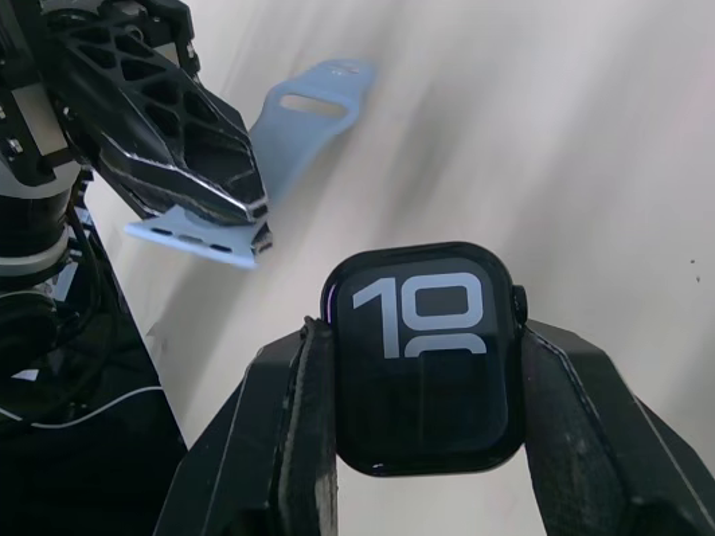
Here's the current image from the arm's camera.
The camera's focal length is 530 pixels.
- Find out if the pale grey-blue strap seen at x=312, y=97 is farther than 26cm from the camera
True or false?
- False.
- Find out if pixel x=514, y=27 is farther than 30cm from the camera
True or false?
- False.
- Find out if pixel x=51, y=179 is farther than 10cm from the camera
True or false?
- True.
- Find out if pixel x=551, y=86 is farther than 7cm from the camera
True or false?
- True.
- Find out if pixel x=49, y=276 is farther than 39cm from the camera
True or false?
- False.
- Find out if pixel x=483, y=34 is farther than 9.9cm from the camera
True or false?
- True.
